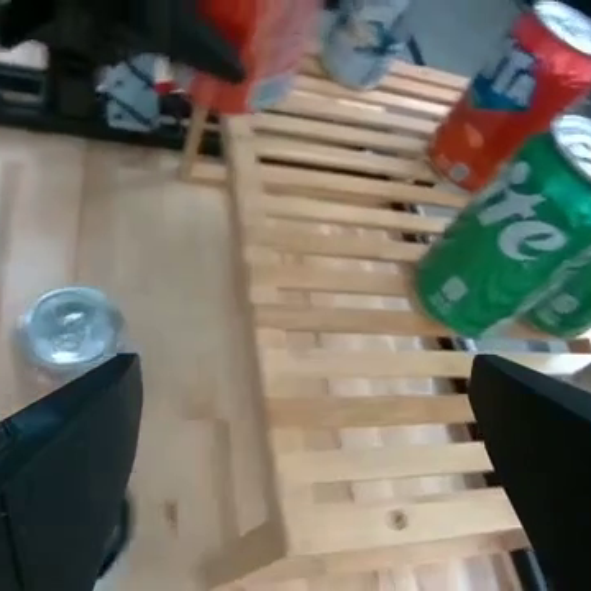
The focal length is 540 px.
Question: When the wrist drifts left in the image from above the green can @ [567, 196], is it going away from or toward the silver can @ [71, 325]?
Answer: Toward

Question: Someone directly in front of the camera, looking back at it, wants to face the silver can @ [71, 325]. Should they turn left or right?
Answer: Right

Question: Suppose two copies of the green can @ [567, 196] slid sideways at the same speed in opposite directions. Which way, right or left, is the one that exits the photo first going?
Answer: Right

